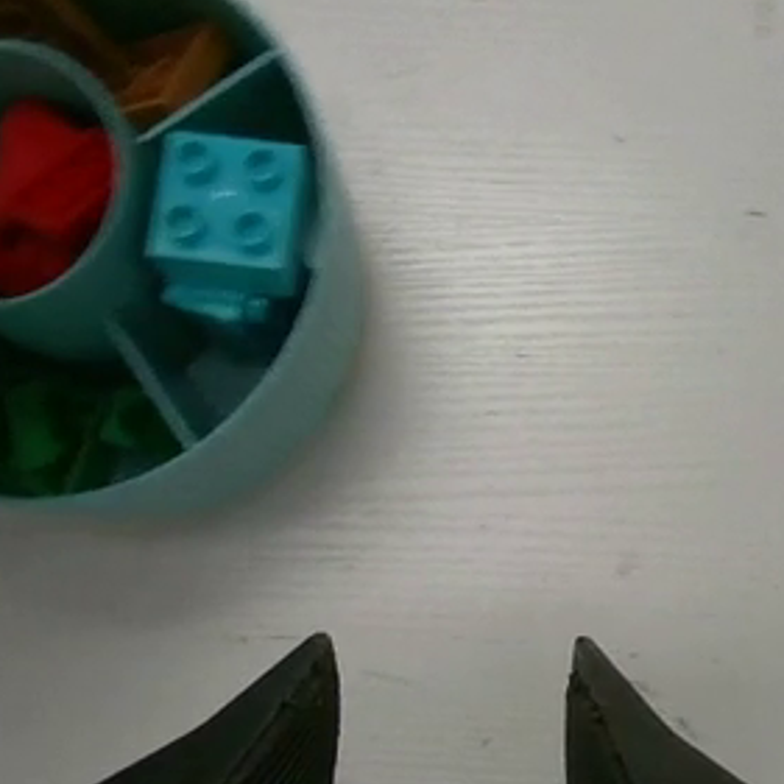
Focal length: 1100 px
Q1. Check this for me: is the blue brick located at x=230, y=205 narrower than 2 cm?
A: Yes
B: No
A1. B

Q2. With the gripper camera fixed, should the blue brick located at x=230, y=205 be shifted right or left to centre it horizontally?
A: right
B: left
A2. A

